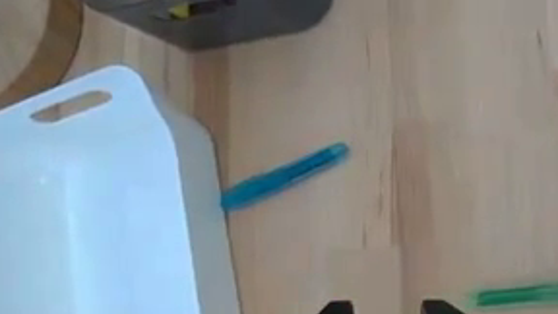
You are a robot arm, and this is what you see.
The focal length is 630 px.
The surface at x=524, y=282 sits 327 mm from the camera.
Between the surface at x=555, y=167 and the surface at x=24, y=218, the lens is nearest to the surface at x=555, y=167.
The range from the camera to the surface at x=347, y=51 is 404 mm.
The z-distance from the camera to the surface at x=479, y=84 is 363 mm.
The estimated depth of the surface at x=293, y=43 from the camera is 422 mm.
In this image, the depth of the surface at x=386, y=53 is roughly 392 mm.
The segment joining the surface at x=293, y=43 and the surface at x=524, y=282 has a length of 210 mm.
The distance separating the surface at x=555, y=167 and the surface at x=347, y=51 is roughly 147 mm.
